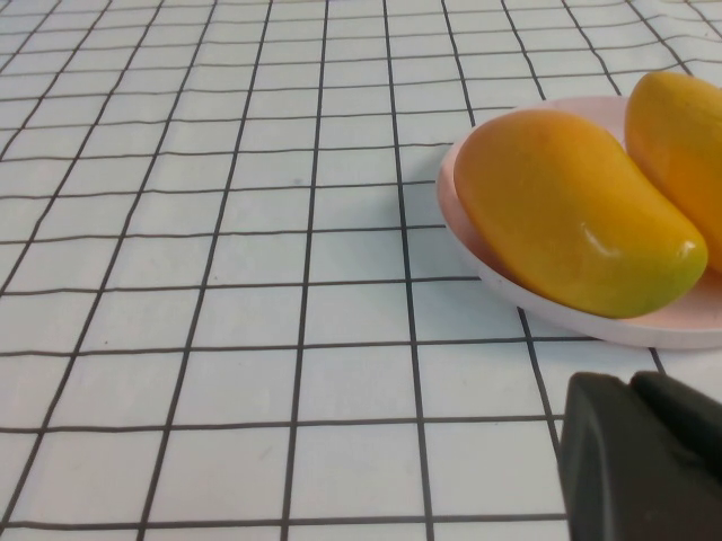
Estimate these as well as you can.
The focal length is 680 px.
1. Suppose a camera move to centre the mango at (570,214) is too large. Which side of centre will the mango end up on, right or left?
left
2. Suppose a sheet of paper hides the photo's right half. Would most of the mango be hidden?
yes
